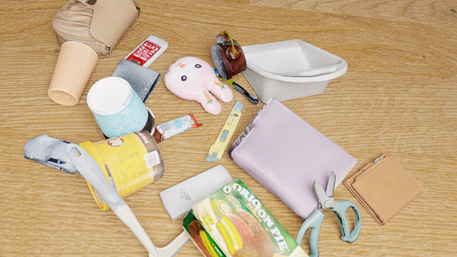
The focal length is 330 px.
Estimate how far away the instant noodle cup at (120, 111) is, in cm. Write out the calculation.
Edge pixels: (91, 112), (152, 113)
Physical size parallel to the image plane ~ 11.4 cm
Apparent size = sqrt((152 - 91)**2 + (113 - 112)**2) = 61 px
Depth = focal length * physical size / apparent size = 330 * 11.4 / 61 = 61.7 cm
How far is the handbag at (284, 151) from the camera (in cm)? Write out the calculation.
Edge pixels: (254, 117), (337, 187)
Physical size parallel to the image plane ~ 20.6 cm
Apparent size = sqrt((337 - 254)**2 + (187 - 117)**2) = 109 px
Depth = focal length * physical size / apparent size = 330 * 20.6 / 109 = 62.4 cm
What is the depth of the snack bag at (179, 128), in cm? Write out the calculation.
Edge pixels: (153, 136), (196, 119)
Physical size parallel to the image plane ~ 9.5 cm
Apparent size = sqrt((196 - 153)**2 + (136 - 119)**2) = 46 px
Depth = focal length * physical size / apparent size = 330 * 9.5 / 46 = 68.2 cm
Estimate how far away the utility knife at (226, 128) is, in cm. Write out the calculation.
Edge pixels: (241, 105), (210, 161)
Physical size parallel to the image plane ~ 13.9 cm
Apparent size = sqrt((241 - 210)**2 + (161 - 105)**2) = 64 px
Depth = focal length * physical size / apparent size = 330 * 13.9 / 64 = 71.7 cm
